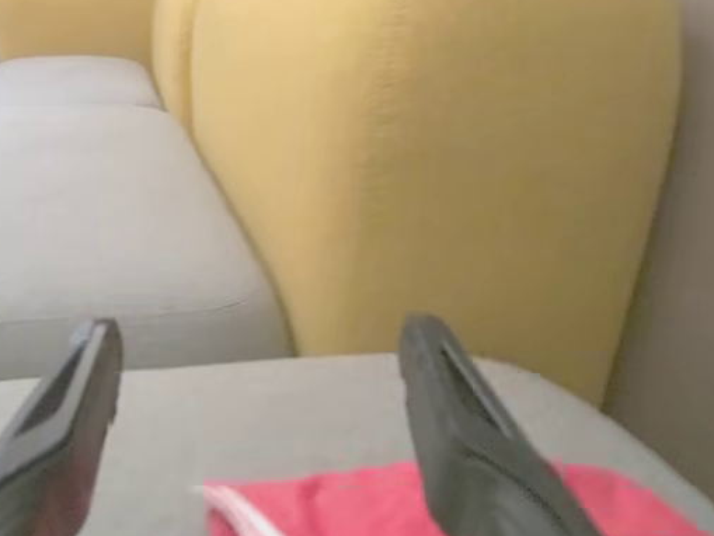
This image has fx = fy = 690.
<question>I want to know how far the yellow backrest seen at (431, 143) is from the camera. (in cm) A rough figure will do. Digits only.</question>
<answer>58</answer>
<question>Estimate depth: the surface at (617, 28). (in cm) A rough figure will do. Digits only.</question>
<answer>60</answer>
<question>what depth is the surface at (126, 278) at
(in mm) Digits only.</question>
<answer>656</answer>
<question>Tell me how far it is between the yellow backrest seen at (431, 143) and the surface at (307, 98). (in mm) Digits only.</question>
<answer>161</answer>
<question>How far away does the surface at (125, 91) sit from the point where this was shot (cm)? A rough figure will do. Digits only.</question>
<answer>182</answer>
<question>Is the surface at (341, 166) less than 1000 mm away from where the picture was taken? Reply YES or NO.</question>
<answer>YES.</answer>
